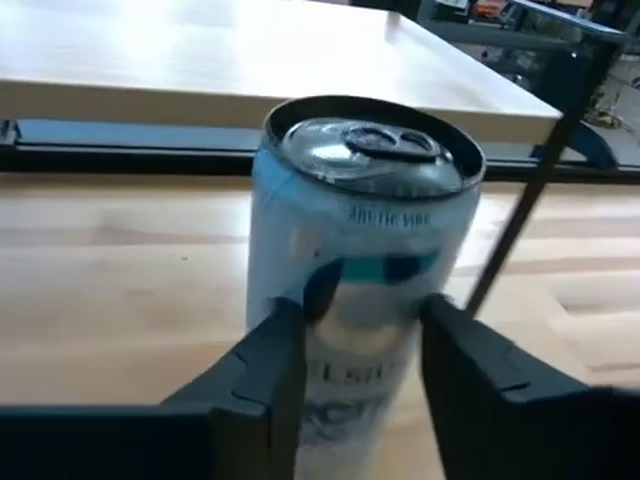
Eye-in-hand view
**What's the distance to the surface at (147, 59) from the camera position? Tell me briefly.**
About 15.6 centimetres.

**Which of these is closer to the viewer: the surface at (178, 47) or the surface at (338, 390)? Answer in a sentence.**
The nearer one is the surface at (338, 390).

**The surface at (171, 59) or the surface at (318, 182): which one is nearer the camera? Answer in a sentence.**
That's the surface at (318, 182).

